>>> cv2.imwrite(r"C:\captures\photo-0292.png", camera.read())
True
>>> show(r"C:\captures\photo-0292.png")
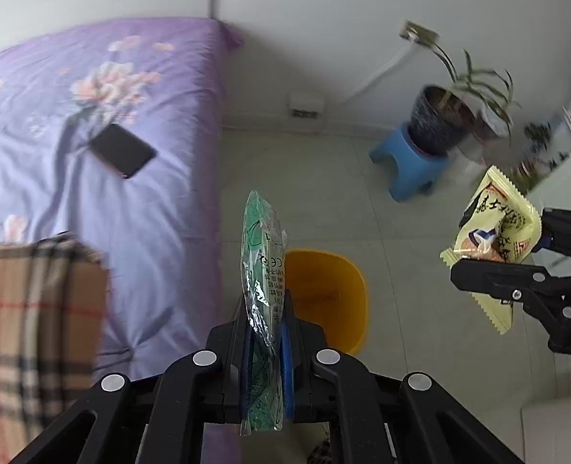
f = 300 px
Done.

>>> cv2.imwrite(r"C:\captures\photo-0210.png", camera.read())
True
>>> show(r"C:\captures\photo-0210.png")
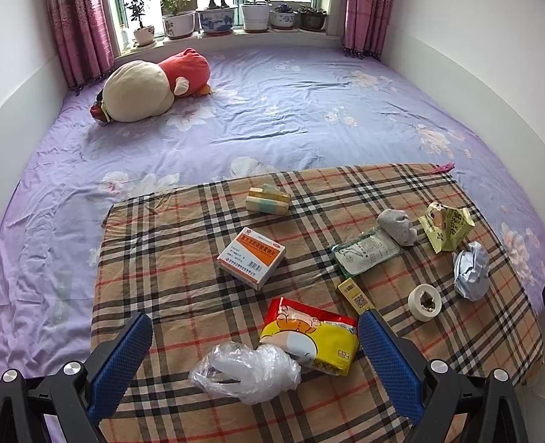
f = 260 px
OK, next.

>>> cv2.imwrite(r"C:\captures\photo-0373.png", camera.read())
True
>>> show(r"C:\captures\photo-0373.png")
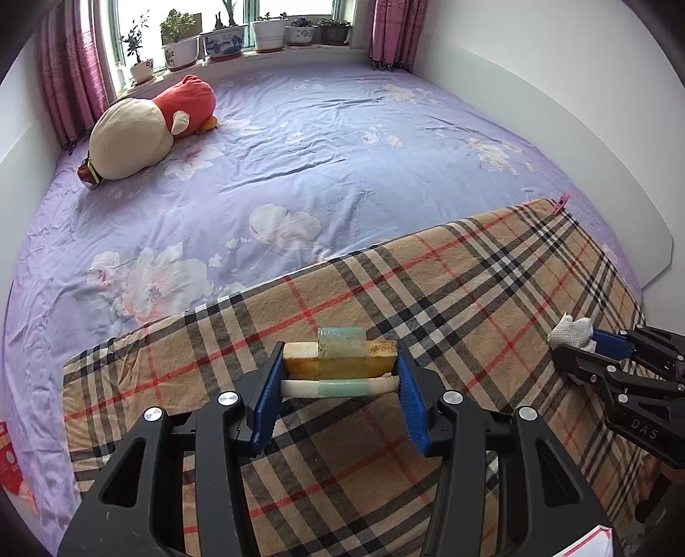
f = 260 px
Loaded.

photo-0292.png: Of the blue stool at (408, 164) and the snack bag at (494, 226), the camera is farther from the blue stool.
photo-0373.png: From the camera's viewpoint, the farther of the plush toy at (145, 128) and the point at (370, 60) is the point at (370, 60).
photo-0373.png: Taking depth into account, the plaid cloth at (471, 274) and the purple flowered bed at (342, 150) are 0.639 metres apart.
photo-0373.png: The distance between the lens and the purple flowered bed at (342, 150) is 0.688 metres.
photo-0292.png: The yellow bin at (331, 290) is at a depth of 0.679 metres.
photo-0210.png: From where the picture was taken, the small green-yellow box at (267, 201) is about 0.291 metres away.
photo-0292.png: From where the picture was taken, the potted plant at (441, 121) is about 0.861 metres away.
